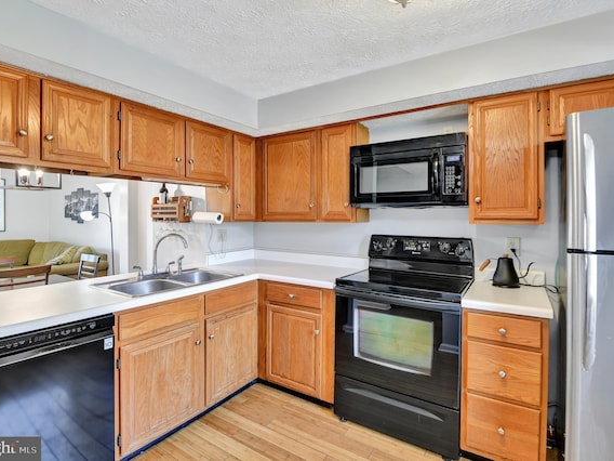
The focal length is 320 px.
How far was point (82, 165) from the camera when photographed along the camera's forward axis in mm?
1769

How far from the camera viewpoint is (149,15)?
5.10 ft

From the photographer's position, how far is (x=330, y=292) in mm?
2191

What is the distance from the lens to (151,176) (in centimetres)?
214

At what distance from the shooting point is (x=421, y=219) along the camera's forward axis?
241cm

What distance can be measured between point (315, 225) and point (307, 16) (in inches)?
67.0

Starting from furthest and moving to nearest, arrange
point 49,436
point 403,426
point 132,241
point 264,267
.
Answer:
point 132,241, point 264,267, point 403,426, point 49,436

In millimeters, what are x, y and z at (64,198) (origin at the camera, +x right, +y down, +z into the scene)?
(-4234, -557, 5656)

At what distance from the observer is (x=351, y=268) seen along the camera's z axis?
268 cm

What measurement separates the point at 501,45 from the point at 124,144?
2.22 m

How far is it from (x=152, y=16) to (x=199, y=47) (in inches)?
12.3

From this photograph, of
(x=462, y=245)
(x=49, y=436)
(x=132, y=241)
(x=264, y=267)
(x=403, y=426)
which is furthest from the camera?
(x=132, y=241)

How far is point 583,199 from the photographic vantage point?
135 centimetres

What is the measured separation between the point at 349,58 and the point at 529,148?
1176 millimetres

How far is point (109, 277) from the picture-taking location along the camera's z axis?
2247 mm

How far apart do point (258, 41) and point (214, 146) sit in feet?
3.20

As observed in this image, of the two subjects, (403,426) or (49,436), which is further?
(403,426)

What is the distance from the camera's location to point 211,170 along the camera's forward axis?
8.28 feet

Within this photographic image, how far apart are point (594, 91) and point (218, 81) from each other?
227cm

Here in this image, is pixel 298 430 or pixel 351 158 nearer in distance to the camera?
pixel 298 430

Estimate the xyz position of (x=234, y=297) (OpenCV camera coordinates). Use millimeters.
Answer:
(-526, 480, 2320)

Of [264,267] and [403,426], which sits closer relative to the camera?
[403,426]

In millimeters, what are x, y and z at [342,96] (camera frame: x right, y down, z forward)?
(248, -940, 2248)
